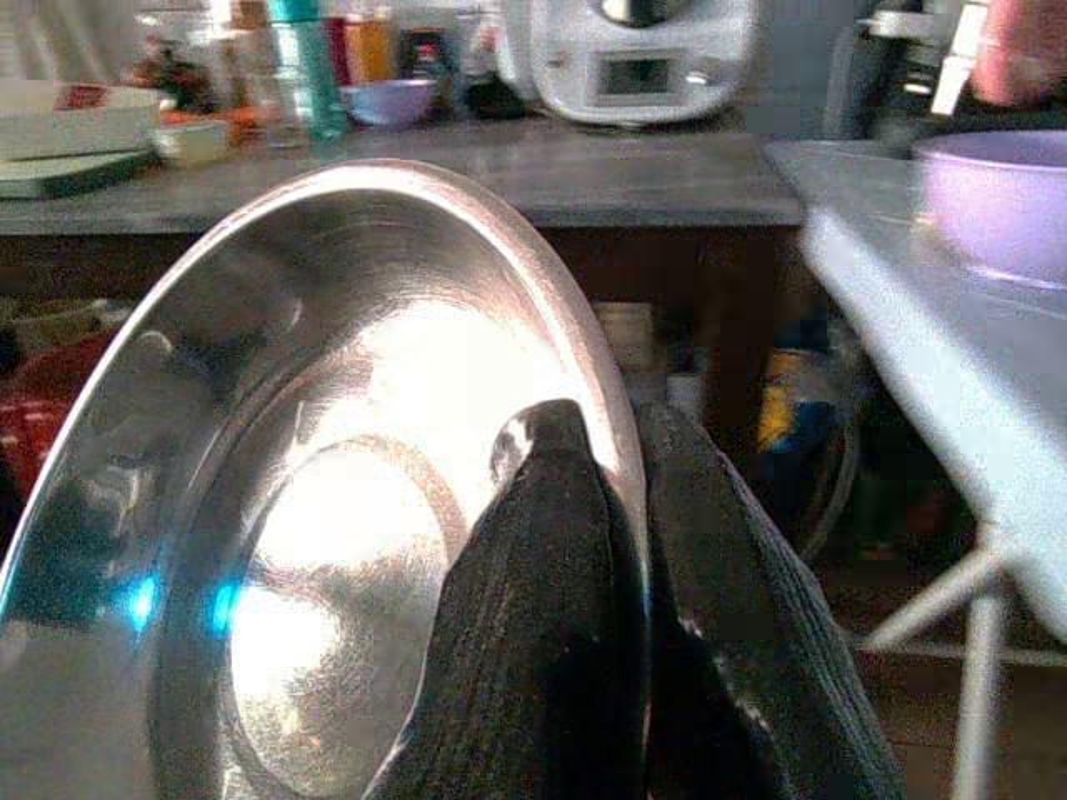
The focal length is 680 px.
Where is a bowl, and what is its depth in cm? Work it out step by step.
Pixel: (394, 104)
Opposite edges: (348, 106), (433, 100)
Apparent size = √((433 − 348)² + (106 − 100)²) = 85 px
Real size ≈ 12.8 cm
Depth = focal length × real size / apparent size = 680 × 12.8 / 85 = 102.4 cm
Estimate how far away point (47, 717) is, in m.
0.15
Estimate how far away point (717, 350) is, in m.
0.61
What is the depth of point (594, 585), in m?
0.06
